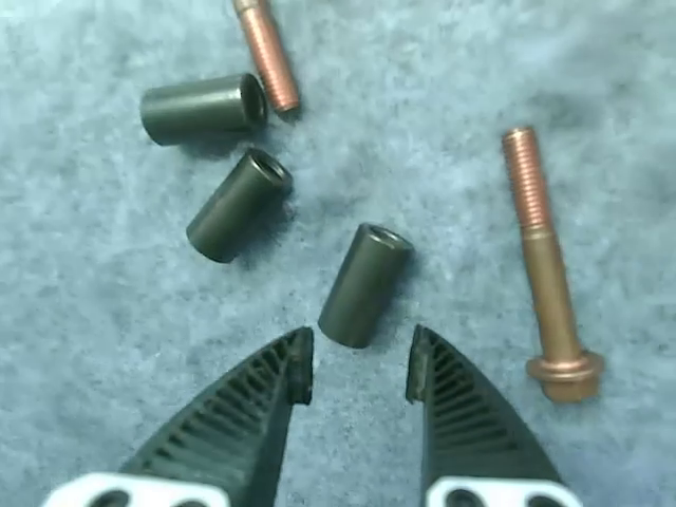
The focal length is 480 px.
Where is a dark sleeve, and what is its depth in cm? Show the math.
Position in the image: (364, 285)
Edge pixels: (340, 342), (389, 230)
Size in the image = √((389 − 340)² + (342 − 230)²) = 122 px
True size ≈ 3.7 cm
Distance = focal length × true size ÷ size in the image = 480 × 3.7 ÷ 122 = 14.6 cm
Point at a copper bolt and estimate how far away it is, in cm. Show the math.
Position in the image: (544, 264)
Edge pixels: (508, 174), (575, 400)
Size in the image = √((575 − 508)² + (400 − 174)²) = 236 px
True size ≈ 6.3 cm
Distance = focal length × true size ÷ size in the image = 480 × 6.3 ÷ 236 = 12.8 cm
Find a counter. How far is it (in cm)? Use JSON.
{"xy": [95, 317], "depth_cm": 18.2}
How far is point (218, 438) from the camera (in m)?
0.09
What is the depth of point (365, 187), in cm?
14.5
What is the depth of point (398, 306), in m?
0.15
